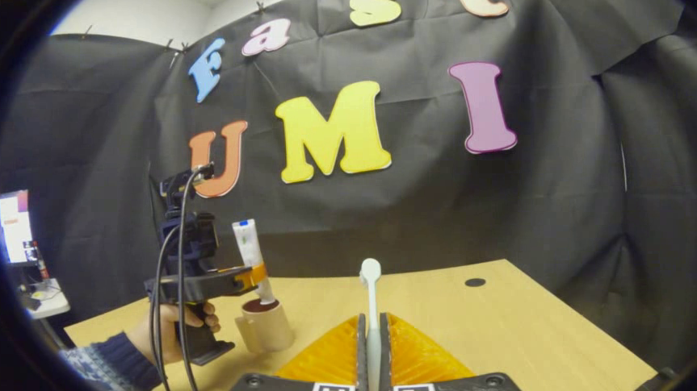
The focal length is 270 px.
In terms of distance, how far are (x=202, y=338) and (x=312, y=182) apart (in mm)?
644

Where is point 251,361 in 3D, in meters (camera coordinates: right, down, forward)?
(-0.184, 0.330, 0.345)

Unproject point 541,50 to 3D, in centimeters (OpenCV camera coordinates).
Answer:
(60.6, -55.2, 53.1)

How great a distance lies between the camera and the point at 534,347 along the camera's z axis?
24.9 centimetres

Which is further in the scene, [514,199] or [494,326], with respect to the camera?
[514,199]

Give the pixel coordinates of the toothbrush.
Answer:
[370, 305]

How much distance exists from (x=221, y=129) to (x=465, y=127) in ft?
3.027

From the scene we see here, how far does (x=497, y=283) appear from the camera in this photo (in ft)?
1.718

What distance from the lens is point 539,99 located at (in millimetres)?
561

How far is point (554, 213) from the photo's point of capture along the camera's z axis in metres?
0.583

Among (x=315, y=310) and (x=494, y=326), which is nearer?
(x=494, y=326)

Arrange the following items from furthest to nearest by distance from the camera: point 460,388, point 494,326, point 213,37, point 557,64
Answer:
point 213,37, point 557,64, point 494,326, point 460,388

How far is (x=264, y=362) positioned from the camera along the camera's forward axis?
0.344 metres

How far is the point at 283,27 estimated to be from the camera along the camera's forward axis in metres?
0.892

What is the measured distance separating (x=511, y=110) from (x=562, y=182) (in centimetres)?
28.8

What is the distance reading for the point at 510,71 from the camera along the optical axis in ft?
1.912

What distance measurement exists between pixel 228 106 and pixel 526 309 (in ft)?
4.086

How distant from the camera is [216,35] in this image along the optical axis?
1028 mm
